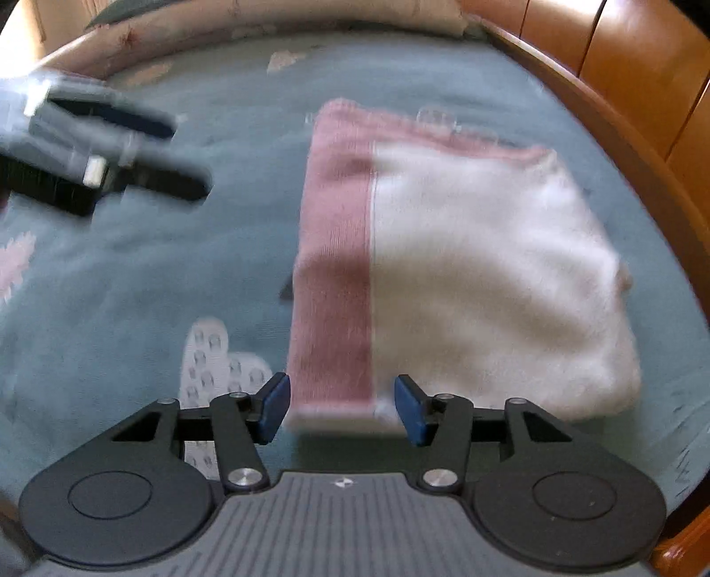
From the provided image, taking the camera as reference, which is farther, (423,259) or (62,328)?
(62,328)

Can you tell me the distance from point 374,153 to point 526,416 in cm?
22.6

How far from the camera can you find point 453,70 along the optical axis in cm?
46.7

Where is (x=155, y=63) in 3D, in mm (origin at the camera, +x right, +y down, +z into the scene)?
(-519, -667, 611)

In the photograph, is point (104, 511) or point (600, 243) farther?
point (600, 243)

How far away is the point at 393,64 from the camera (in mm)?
472

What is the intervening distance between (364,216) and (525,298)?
0.365 feet

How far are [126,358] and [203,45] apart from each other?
90.0cm

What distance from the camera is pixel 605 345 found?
150mm

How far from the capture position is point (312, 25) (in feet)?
2.073

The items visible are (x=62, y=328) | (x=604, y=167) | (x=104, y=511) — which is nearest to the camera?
(x=104, y=511)

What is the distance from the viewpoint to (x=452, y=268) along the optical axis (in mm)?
186

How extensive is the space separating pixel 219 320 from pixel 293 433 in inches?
3.74

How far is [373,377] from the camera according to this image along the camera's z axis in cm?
16.9

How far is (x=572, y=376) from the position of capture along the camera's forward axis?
15.4 cm

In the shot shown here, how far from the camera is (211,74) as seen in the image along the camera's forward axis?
483 millimetres

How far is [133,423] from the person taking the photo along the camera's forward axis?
0.071 metres

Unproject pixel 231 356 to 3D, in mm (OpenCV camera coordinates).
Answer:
(-75, 33, 209)

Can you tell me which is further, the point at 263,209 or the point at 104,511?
the point at 263,209

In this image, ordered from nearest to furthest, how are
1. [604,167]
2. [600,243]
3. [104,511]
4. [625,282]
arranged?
[104,511]
[625,282]
[600,243]
[604,167]

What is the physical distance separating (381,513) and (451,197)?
217 mm

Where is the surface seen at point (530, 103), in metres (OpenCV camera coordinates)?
(0.310, -0.339, 0.413)

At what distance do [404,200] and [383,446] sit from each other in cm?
15.7
